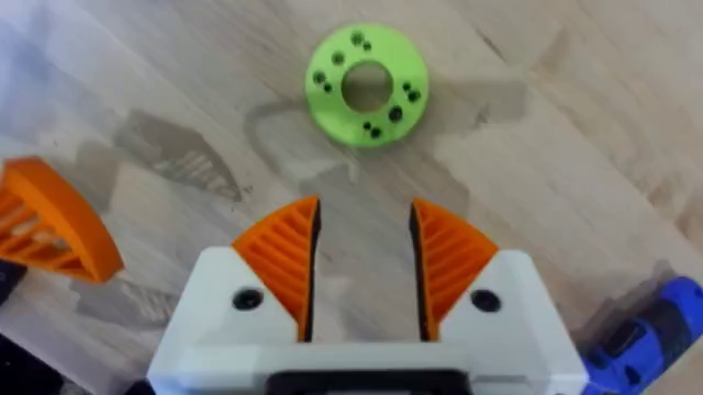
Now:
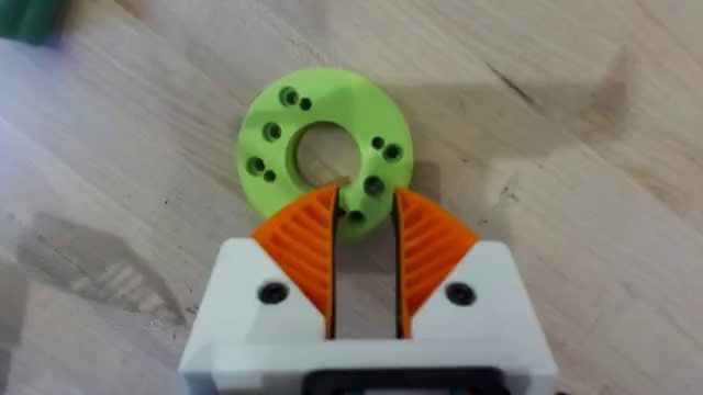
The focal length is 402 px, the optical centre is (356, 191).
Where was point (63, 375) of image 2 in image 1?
[141, 237]
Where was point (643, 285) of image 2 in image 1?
[560, 189]
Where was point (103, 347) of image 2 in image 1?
[176, 216]
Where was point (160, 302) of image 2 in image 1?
[224, 183]
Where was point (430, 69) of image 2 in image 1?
[437, 26]
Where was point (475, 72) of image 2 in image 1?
[467, 32]
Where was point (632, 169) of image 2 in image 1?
[562, 109]
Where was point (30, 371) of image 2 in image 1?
[115, 232]
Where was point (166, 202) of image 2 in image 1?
[236, 107]
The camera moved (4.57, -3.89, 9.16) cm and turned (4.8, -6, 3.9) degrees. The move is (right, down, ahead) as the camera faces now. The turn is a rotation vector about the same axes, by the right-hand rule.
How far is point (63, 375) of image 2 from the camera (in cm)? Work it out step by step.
Match in image 1: (141, 237)
Lens distortion: small
With the camera's turn undone = (141, 237) rotated by (-4.8, 6, -3.9) degrees = (194, 281)
Parallax in x = 194 - 63 = 131 px
Pixels from centre = 194 - 356 = -162 px
Depth = (focal length * move right - pixels from centre * move ahead) / parallax = (402 * 4.57 - (-162) * 9.16) / 131 = (1837.14 - (-1483.92)) / 131 = 3321.06 / 131 = 25.4 cm
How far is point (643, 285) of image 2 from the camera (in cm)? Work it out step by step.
Match in image 1: (560, 189)
Lens distortion: small
With the camera's turn undone = (560, 189) rotated by (-4.8, 6, -3.9) degrees = (617, 207)
Parallax in y = 207 - 285 = -78 px
Pixels from centre = 207 - 191 = 16 px
Depth = (focal length * move down - pixels from centre * move ahead) / parallax = (402 * (-3.89) - 16 * 9.16) / (-78) = (-1563.78 - 146.56) / (-78) = -1710.34 / (-78) = 21.9 cm
